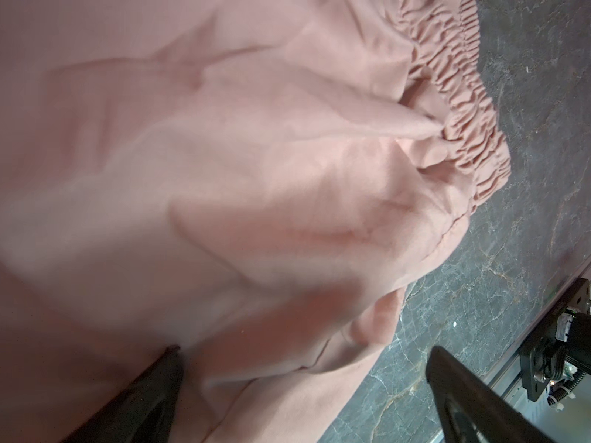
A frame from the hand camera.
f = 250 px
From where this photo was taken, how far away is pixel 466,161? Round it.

Approximately 0.15 m

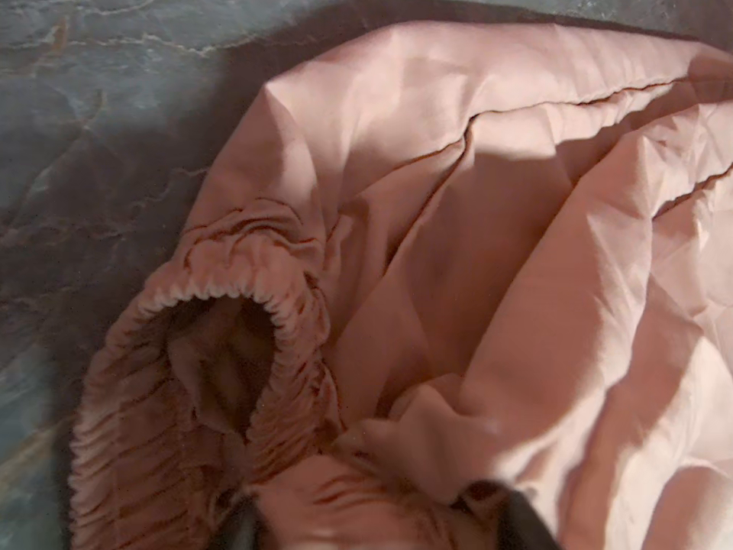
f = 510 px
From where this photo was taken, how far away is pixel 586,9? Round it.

Approximately 0.32 m

